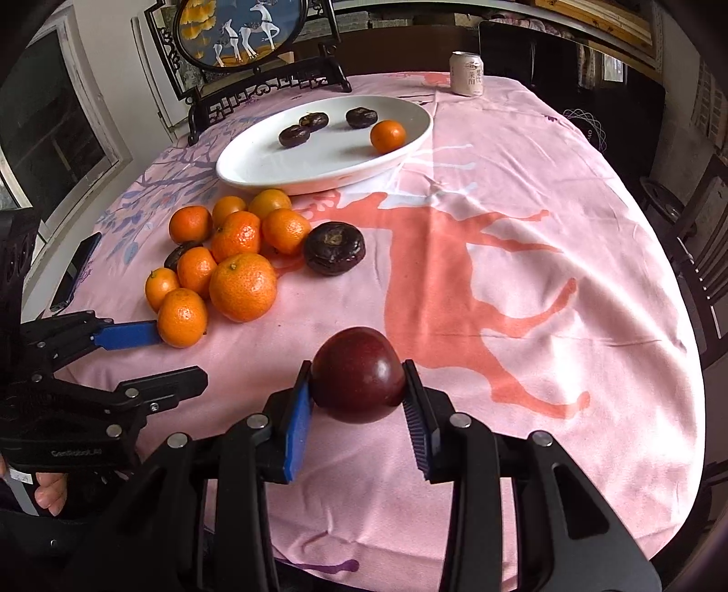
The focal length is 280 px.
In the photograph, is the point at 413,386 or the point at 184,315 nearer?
the point at 413,386

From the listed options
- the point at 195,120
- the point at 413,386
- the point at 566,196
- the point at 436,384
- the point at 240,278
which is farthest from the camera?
the point at 195,120

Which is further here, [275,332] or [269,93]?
[269,93]

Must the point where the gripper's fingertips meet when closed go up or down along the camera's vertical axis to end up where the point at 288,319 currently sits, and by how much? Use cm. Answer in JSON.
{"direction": "up", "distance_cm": 2.2}

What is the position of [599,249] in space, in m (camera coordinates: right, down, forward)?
(0.186, -0.037, 0.157)

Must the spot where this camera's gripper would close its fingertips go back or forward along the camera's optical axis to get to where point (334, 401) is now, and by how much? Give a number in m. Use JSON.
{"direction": "back", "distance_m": 0.033}

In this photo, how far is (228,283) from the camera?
0.501ft

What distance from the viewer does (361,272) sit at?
0.19 metres

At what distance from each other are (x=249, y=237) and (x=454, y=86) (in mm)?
489

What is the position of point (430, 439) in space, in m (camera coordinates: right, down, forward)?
(0.020, 0.040, 0.070)

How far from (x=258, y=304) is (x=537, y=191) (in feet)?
0.82

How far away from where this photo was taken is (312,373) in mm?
105

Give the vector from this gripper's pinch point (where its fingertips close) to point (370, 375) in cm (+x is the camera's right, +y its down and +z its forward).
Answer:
(0.2, -0.9, -3.3)

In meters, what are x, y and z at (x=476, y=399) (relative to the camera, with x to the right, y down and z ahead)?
(0.057, 0.050, 0.123)

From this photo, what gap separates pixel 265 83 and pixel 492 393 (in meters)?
0.71

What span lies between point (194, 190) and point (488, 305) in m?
0.38

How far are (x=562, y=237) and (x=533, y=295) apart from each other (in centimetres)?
6.8

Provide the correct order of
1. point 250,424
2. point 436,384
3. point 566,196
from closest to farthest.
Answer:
point 250,424, point 436,384, point 566,196

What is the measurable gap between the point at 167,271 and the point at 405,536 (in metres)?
0.22

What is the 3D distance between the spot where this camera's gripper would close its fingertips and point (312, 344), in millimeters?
43

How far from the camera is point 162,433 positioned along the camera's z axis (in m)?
0.13

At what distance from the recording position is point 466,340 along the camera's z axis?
14.5 cm

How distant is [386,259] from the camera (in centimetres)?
19.0

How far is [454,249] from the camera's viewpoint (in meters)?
0.18

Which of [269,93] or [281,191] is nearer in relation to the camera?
[281,191]

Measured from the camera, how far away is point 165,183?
1.232 feet

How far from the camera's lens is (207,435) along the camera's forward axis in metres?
0.13
